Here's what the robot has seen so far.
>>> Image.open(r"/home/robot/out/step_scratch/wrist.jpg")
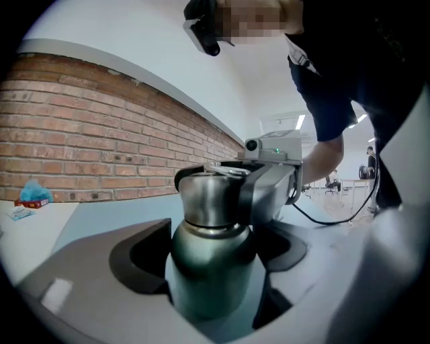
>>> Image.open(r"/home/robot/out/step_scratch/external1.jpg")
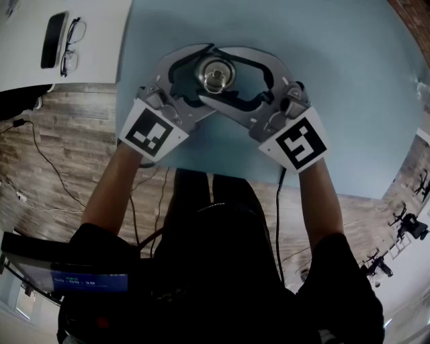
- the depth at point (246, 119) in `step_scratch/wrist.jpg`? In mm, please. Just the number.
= 1561
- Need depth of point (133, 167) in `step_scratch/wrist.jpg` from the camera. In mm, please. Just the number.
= 418
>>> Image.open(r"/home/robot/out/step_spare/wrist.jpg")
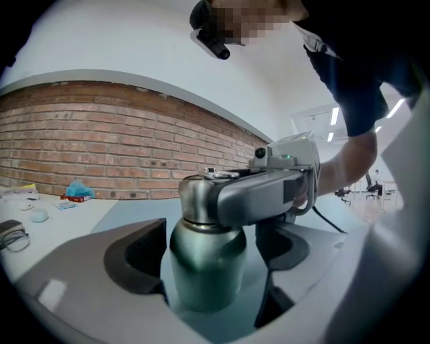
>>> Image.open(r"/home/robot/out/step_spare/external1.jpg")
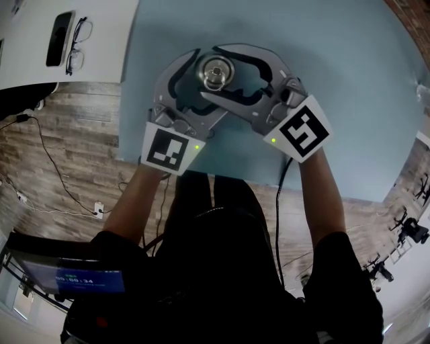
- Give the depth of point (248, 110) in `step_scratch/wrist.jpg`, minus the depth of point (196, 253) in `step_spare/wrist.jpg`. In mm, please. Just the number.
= 1681
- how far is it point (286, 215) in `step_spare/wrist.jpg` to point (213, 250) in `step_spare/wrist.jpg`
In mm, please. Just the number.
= 88
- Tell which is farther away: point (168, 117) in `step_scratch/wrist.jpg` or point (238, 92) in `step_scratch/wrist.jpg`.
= point (238, 92) in `step_scratch/wrist.jpg`
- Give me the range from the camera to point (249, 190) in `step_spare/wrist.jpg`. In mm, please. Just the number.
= 50
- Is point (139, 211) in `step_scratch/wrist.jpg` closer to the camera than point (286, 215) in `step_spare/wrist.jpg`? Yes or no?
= No
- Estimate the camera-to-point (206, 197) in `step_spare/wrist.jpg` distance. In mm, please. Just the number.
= 66
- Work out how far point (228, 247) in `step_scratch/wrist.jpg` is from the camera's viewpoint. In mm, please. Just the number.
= 66
